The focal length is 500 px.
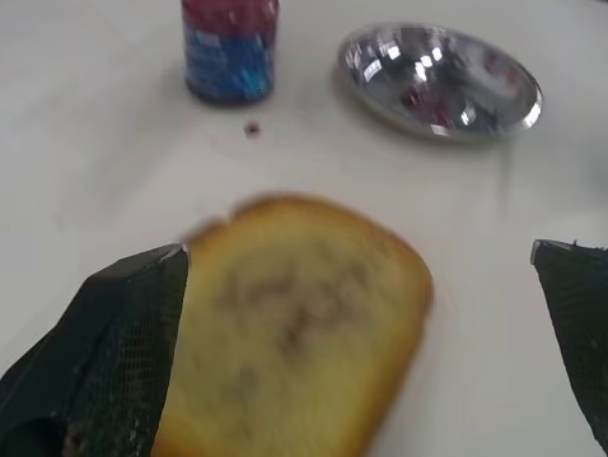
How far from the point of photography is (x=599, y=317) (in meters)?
0.08

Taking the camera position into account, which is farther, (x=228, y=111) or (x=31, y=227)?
(x=228, y=111)

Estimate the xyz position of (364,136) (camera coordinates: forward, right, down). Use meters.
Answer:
(0.320, 0.039, -0.059)

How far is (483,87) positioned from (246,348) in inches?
11.14

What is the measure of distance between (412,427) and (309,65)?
10.78 inches

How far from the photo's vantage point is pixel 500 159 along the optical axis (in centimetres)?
32.1

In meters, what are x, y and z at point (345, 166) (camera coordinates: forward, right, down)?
(0.297, 0.024, -0.037)

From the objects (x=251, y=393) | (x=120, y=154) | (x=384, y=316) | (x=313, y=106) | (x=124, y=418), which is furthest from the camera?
(x=313, y=106)

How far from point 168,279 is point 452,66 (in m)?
0.35

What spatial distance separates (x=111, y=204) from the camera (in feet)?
0.83

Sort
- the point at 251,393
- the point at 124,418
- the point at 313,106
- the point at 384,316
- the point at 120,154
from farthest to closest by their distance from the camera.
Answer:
the point at 313,106, the point at 120,154, the point at 384,316, the point at 251,393, the point at 124,418

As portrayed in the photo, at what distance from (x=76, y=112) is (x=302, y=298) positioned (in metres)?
0.20

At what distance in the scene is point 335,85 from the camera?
1.179 feet

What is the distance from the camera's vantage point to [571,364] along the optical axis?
0.09 meters

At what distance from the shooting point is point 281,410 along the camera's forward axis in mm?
168

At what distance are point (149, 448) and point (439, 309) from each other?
0.17 m

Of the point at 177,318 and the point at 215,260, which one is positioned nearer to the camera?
the point at 177,318

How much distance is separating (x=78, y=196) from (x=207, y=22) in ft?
0.41

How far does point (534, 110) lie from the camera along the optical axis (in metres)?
0.33

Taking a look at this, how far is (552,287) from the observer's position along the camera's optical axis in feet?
0.30

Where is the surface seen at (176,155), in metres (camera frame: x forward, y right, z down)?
(0.286, -0.072, -0.041)

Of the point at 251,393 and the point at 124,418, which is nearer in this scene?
the point at 124,418

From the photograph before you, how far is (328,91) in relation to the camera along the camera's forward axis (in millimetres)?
353
